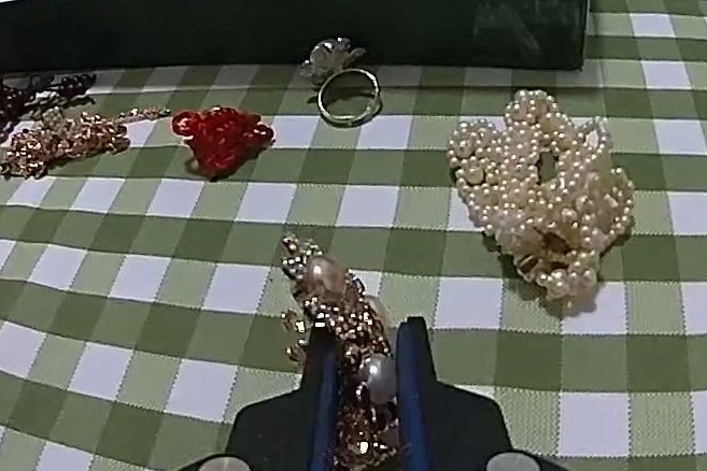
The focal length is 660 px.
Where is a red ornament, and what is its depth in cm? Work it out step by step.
Location: (226, 137)
Edges: (192, 151), (251, 113)
Size in the image = √((251 - 192)² + (151 - 113)²) = 70 px
Actual size ≈ 2.0 cm
Distance from the camera = focal length × actual size / size in the image = 660 × 2.0 / 70 = 18.9 cm
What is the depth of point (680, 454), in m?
0.112
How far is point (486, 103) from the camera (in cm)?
19.5
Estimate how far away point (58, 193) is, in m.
0.198
